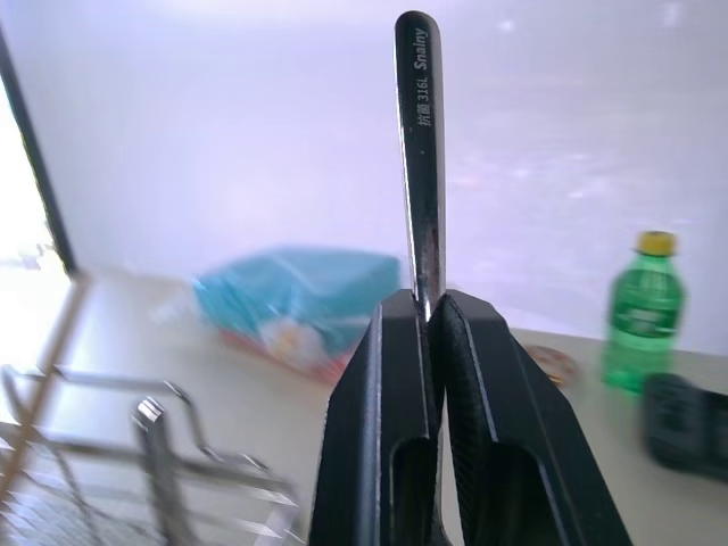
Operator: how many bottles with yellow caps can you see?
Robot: just one
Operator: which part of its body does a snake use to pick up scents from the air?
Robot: A snake picks up scents with its tongue.
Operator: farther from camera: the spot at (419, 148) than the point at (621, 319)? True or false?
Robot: false
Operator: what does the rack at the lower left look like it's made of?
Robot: It looks like it's made of shiny metal wire.
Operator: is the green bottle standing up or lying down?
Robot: standing upright
